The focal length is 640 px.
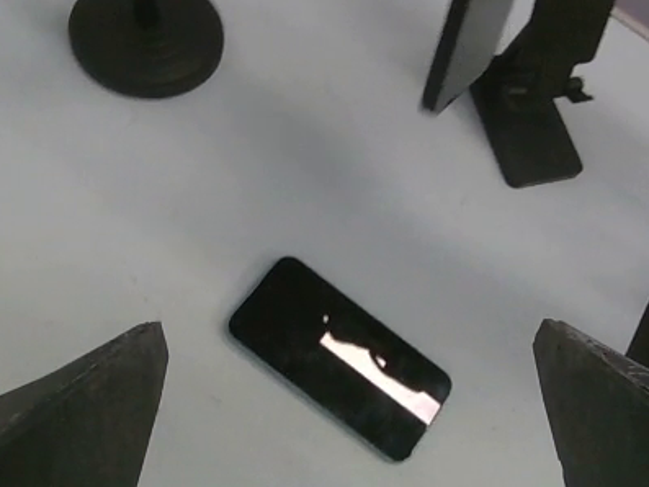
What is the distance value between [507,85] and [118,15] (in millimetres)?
294

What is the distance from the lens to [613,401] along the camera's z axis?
100mm

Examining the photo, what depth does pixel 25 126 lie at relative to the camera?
44.9cm

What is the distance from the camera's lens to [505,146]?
0.503 meters

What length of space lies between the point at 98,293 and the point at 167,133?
126 mm

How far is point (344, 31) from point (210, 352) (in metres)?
0.285

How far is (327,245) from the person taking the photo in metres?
0.453

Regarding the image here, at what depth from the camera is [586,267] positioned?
0.483 m

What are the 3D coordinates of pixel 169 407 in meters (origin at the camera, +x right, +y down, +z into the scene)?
(-0.095, 0.101, 0.396)

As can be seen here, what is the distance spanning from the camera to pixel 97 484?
0.112 metres

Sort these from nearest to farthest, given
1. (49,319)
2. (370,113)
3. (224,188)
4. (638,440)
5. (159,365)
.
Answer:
(638,440)
(159,365)
(49,319)
(224,188)
(370,113)

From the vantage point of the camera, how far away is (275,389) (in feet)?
1.347

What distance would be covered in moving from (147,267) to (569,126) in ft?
1.178

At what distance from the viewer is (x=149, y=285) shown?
0.422 meters

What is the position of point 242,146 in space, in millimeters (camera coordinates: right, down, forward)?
(-59, -71, 472)

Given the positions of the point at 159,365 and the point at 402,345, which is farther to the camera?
the point at 402,345

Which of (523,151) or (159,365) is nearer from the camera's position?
(159,365)

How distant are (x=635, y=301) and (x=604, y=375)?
0.422 m

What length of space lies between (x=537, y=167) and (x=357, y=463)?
26.8cm

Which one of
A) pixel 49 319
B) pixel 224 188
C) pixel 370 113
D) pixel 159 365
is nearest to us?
pixel 159 365

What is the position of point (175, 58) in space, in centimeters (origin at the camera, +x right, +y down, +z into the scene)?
(-10.9, -13.6, 47.5)

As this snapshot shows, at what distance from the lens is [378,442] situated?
1.316ft
